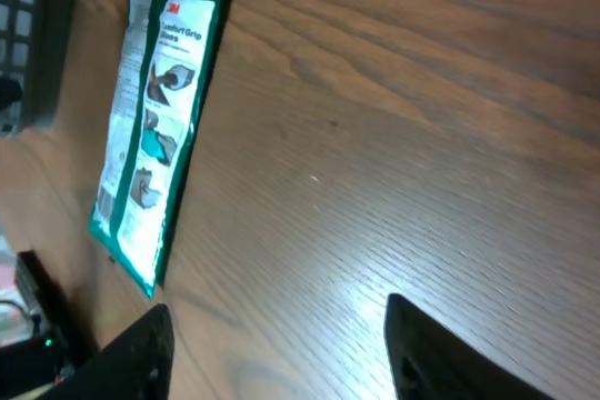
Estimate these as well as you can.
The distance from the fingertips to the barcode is 33.5 cm.
